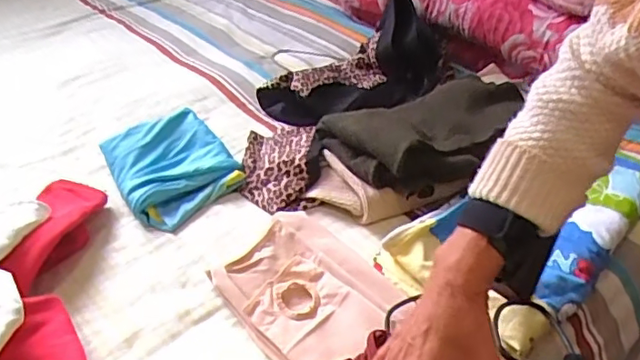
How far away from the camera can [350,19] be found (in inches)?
45.27

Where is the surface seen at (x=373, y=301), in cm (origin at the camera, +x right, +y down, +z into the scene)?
(5.3, 12.2, 57.5)

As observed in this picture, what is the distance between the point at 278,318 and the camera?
1.895 feet

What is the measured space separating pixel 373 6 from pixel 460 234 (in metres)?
0.748

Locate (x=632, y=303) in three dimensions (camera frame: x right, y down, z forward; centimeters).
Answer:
(34.4, 13.6, 63.1)

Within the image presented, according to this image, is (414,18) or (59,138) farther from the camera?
(414,18)

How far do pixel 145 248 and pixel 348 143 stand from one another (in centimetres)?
28.1

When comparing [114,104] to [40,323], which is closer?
[40,323]

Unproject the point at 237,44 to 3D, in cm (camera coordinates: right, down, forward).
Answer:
(-16.0, -26.5, 111.6)

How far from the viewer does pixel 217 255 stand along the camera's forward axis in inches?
26.70

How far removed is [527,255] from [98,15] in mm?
1086

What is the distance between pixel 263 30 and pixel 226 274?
66.2cm

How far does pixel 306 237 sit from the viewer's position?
0.650 meters

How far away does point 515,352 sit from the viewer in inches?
20.52

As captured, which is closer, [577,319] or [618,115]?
[618,115]

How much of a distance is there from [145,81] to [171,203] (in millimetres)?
309

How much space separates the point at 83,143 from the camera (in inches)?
32.83

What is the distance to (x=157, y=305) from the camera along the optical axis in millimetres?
629

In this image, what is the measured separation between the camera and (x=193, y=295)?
2.103 ft

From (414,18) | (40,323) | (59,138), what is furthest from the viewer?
(414,18)

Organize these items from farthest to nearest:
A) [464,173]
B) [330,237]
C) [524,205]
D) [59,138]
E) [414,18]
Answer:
[414,18] > [59,138] > [464,173] > [330,237] > [524,205]

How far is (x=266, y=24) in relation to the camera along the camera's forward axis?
46.06 inches

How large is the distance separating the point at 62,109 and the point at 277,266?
53.1cm
